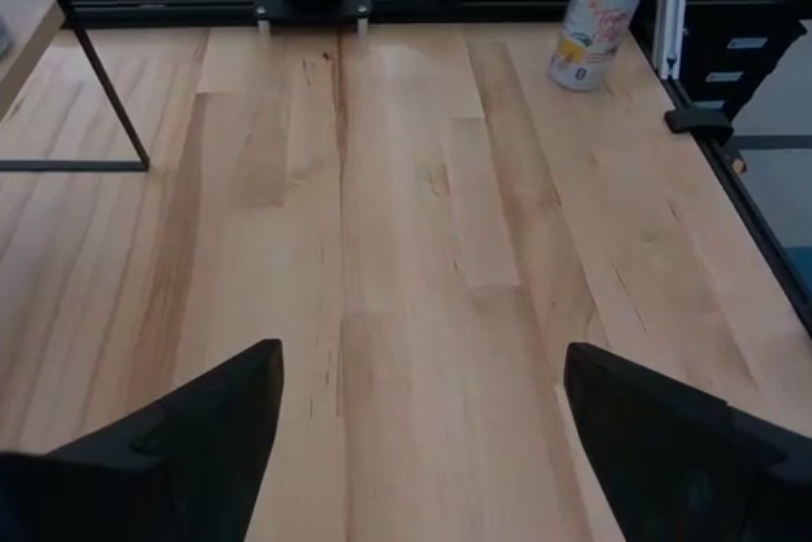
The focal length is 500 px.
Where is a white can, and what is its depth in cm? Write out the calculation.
Pixel: (579, 56)
Edges: (562, 30), (616, 48)
Apparent size = √((616 - 562)² + (48 - 30)²) = 57 px
Actual size ≈ 5.2 cm
Distance = focal length × actual size / apparent size = 500 × 5.2 / 57 = 45.6 cm
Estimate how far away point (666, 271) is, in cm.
38.2
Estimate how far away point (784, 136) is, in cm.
170.8
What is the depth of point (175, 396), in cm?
7.5
